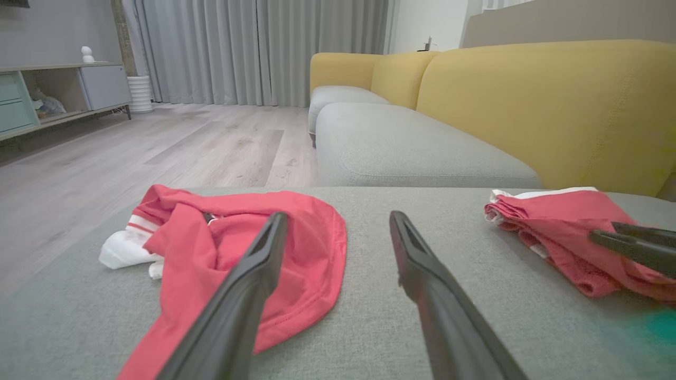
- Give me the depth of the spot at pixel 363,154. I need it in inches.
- ~26.3 inches
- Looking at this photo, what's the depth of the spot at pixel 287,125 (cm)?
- ~245.3 centimeters
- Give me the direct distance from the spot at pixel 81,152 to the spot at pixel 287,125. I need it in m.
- ~1.508 meters
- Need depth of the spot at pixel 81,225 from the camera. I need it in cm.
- ~92.2 centimeters
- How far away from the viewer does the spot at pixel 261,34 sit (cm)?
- ~306.0 centimeters
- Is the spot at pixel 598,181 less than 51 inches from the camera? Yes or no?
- Yes
